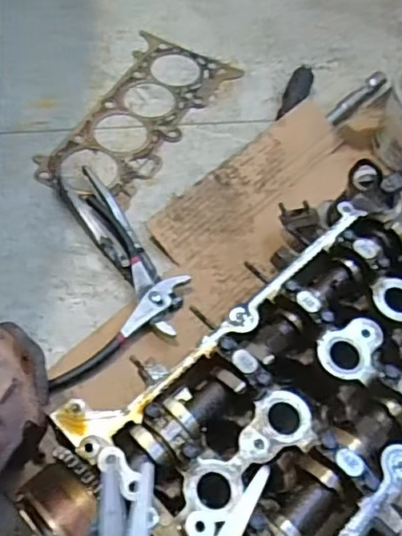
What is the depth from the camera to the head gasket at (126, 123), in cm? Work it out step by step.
Opposite edges: (171, 42), (50, 185)
Actual size across the line of sight: about 25.1 cm
Size in the image = sqrt((171 - 50)^2 + (185 - 42)^2) = 187 px
Focal length: about 580 px
Distance from the camera = focal length * actual size / size in the image = 580 * 25.1 / 187 = 77.9 cm
